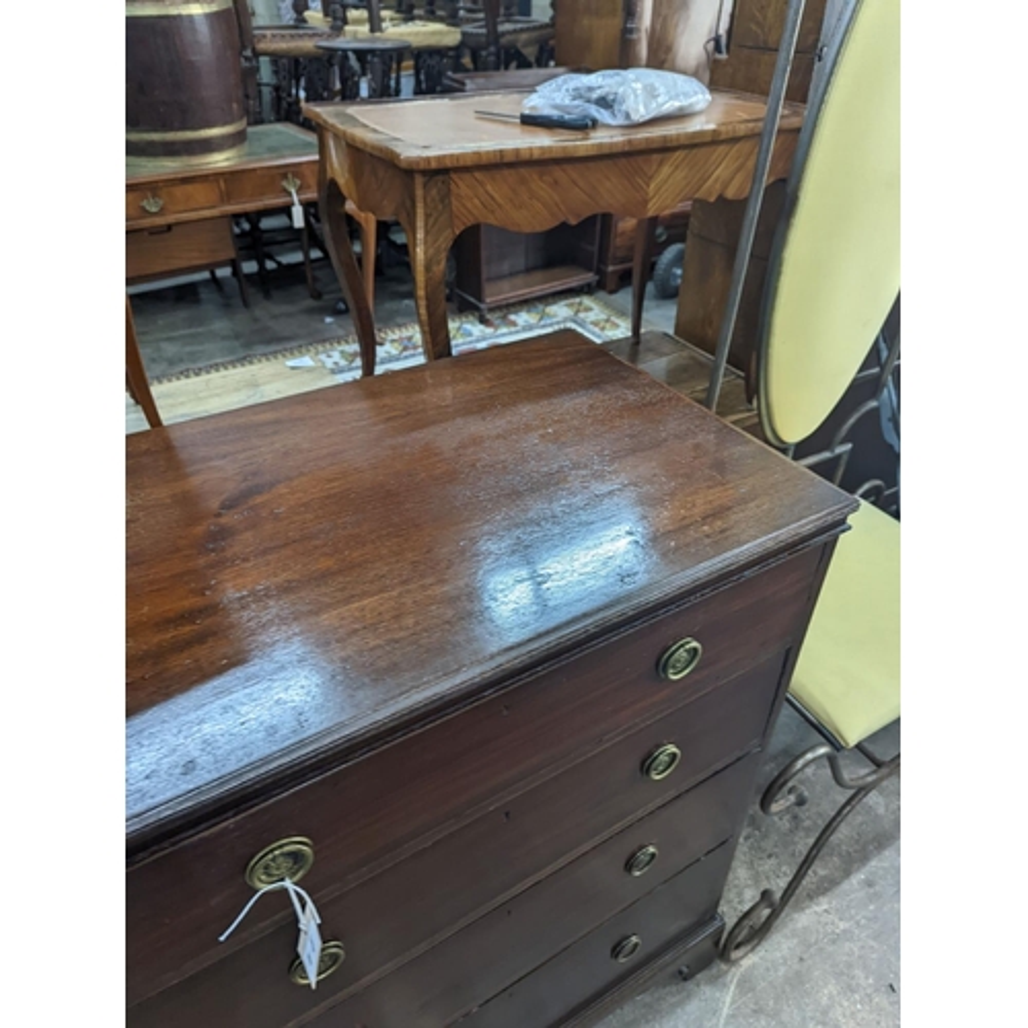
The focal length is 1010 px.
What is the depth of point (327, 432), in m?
1.052
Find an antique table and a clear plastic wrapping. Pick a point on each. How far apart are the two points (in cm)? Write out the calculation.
Antique table: pixel (515, 179), depth ≈ 145.6 cm
Clear plastic wrapping: pixel (619, 95), depth ≈ 156.8 cm
Gap across the image ≈ 23.3 cm
Depth gap = 156.8 - 145.6 = 11.2 cm
Distance = √(gap across the image² + depth gap²) = √(23.3² + 11.2²) = 25.9 cm
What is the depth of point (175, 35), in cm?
234.3
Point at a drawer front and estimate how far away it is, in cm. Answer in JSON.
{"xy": [449, 772], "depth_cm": 86.1}
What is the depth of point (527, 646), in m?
0.831
